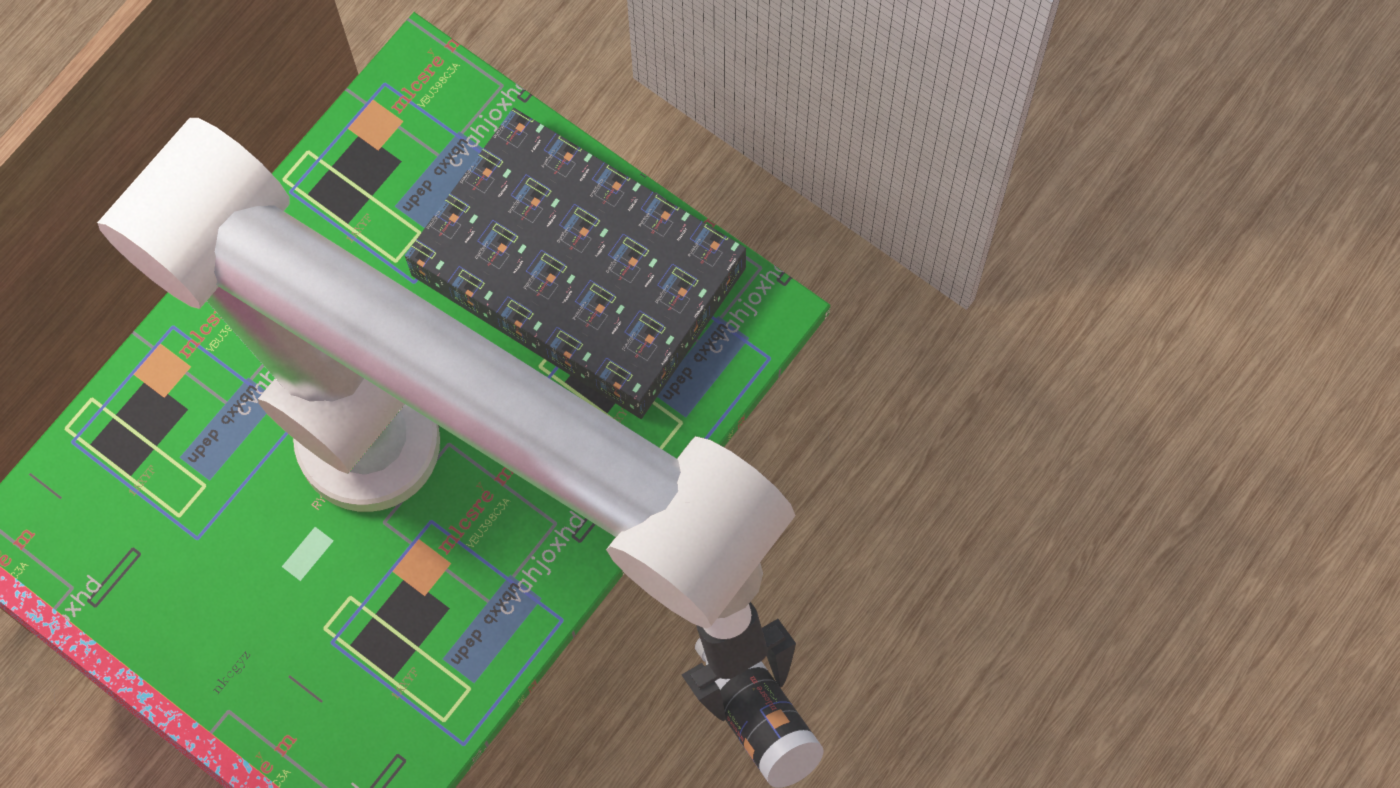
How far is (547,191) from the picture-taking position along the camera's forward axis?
2.515m

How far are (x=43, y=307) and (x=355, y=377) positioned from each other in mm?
585

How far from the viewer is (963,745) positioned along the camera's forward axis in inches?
125.36

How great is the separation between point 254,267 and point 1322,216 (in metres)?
1.832

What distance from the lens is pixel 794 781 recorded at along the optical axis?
226.3cm

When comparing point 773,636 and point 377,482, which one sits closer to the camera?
point 773,636

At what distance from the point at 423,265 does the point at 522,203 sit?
118 millimetres

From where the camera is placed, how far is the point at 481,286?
2.484 m

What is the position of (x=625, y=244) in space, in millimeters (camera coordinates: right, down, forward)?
(-75, -150, 2497)

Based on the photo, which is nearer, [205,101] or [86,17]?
[205,101]

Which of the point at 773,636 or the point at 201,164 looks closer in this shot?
the point at 201,164

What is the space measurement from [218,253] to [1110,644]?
156.3 centimetres

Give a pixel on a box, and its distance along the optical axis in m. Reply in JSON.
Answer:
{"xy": [577, 262], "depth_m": 2.491}

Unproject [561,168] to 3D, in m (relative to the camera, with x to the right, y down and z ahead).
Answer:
(-0.141, -0.229, 2.523)

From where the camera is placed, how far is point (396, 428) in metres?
2.404

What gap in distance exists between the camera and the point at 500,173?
2521mm

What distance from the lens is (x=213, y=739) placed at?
5.995 feet

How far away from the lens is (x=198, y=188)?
203.4 cm
